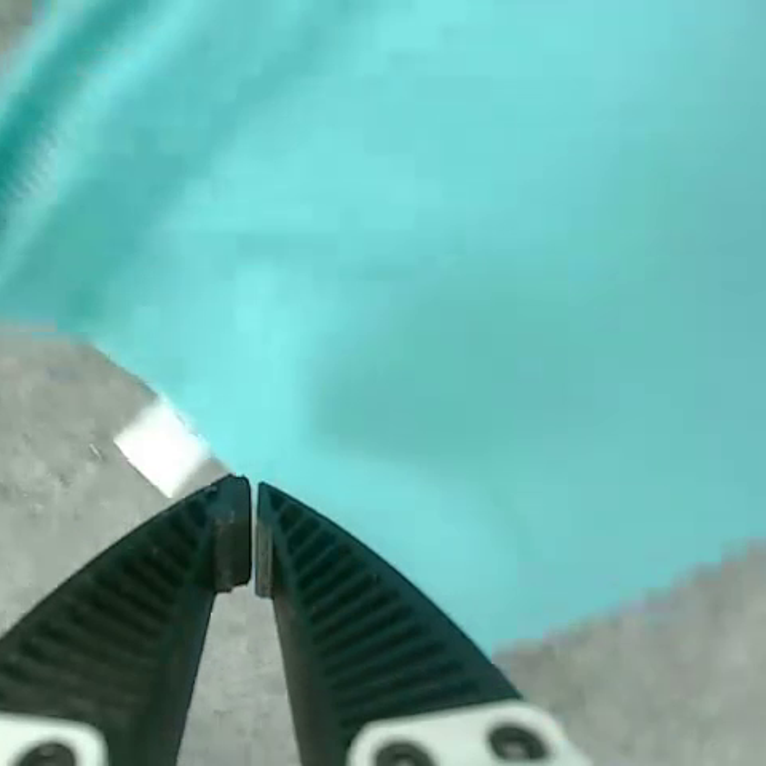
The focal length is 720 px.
Operator: check: width of the little white tag at column 160, row 444 < 0.011 m?
Robot: no
Operator: Depth check: which is nearer the camera, the little white tag at column 160, row 444 or the teal shirt at column 447, row 240?
Robot: the teal shirt
